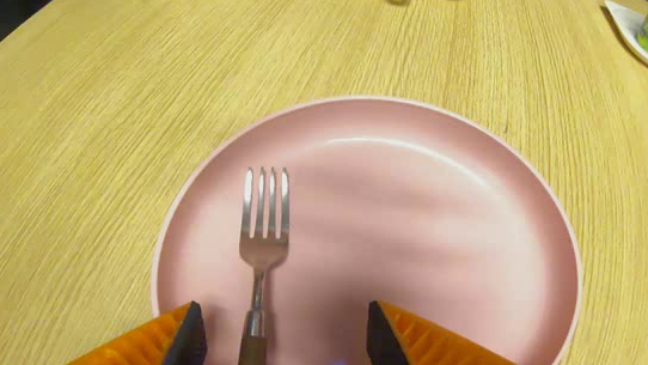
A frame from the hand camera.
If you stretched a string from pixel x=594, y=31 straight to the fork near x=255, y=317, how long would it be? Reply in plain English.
Around 45.4 centimeters.

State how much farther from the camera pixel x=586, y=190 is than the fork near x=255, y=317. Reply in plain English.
Something like 7.3 centimeters.

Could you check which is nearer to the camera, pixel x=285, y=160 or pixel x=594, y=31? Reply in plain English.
Pixel x=285, y=160 is closer to the camera.

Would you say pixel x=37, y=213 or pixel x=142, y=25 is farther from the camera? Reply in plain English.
Pixel x=142, y=25, I'd say.

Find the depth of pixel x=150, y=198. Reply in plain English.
It's 20.9 centimeters away.

